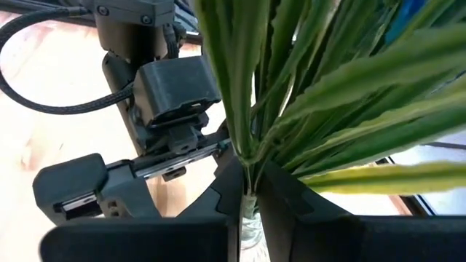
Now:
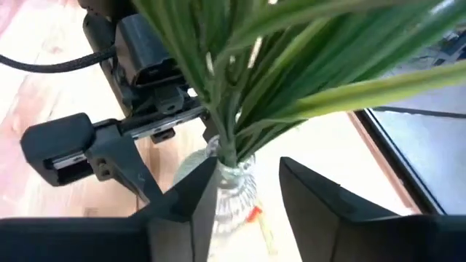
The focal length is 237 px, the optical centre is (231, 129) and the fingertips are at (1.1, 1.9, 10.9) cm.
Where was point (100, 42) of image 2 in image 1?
[117, 80]
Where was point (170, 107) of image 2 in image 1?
[183, 147]
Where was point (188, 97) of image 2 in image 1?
[201, 136]
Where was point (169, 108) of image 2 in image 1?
[182, 148]
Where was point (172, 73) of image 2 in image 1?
[187, 113]
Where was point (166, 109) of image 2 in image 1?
[179, 149]
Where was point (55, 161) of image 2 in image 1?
[65, 203]
